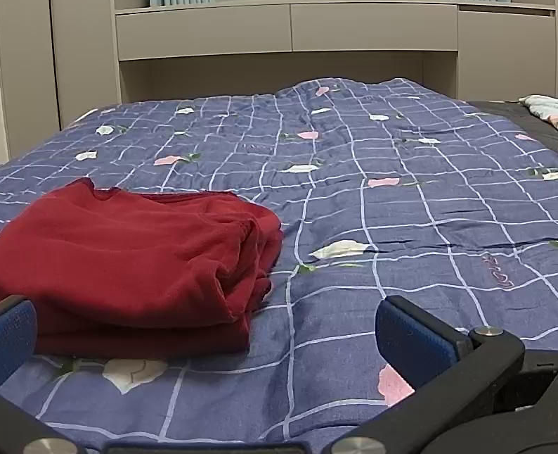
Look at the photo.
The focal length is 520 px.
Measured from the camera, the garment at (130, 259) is 32.5cm away.
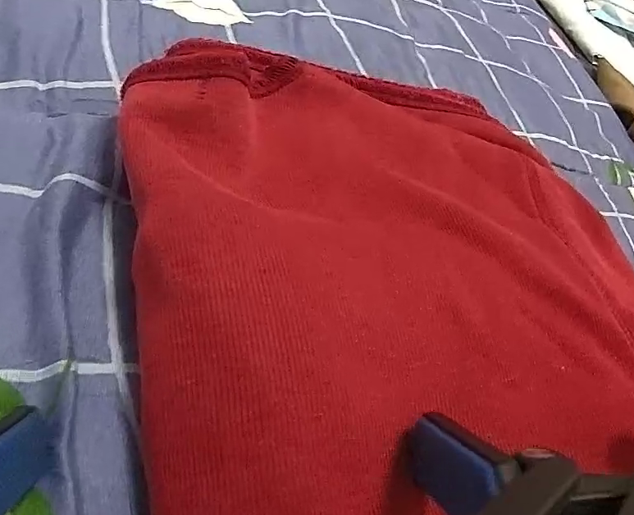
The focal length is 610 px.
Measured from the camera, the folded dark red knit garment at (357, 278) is 17.8cm away.
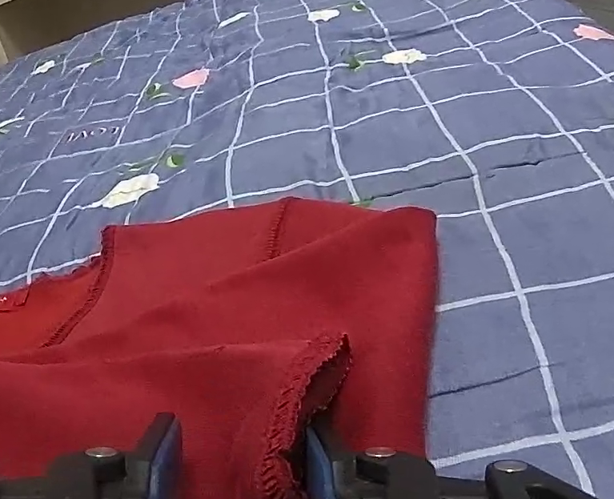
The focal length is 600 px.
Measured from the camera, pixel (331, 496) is 9.6cm away.
